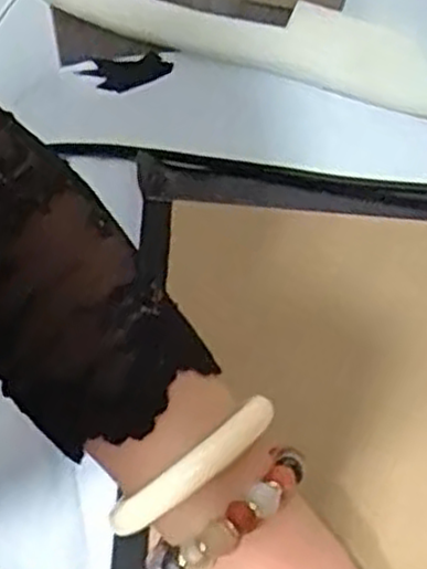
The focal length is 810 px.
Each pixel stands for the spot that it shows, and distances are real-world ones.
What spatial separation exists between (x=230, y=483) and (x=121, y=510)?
44mm

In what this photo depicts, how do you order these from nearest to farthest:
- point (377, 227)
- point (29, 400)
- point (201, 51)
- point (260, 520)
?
point (260, 520)
point (29, 400)
point (377, 227)
point (201, 51)

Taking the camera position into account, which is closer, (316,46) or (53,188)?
(53,188)

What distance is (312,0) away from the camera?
0.541m

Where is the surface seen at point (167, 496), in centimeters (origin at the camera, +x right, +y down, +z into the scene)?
(-1.7, 7.8, 30.2)

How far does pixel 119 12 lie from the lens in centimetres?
52.3

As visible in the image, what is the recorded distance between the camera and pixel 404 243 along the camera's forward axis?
1.447 feet

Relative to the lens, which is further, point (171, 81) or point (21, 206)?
point (171, 81)

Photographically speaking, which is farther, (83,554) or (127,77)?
(127,77)

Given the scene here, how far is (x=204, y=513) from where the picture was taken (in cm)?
29.7

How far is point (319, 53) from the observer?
1.712 ft

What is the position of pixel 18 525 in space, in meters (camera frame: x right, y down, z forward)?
(-0.104, 0.128, 0.429)

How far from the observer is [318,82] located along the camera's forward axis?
0.513 m

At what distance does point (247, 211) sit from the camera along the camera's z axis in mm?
449

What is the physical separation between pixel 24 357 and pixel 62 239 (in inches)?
2.02

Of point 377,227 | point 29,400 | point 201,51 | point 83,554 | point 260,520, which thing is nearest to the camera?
point 260,520

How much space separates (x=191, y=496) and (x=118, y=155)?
0.235 m

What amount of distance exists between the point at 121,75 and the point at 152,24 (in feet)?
0.125

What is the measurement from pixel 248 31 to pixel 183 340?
271mm

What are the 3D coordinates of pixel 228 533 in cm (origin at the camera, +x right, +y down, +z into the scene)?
(0.5, 8.8, 29.1)

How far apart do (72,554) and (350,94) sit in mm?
317

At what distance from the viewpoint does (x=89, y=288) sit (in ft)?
0.993

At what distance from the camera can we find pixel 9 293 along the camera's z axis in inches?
12.18
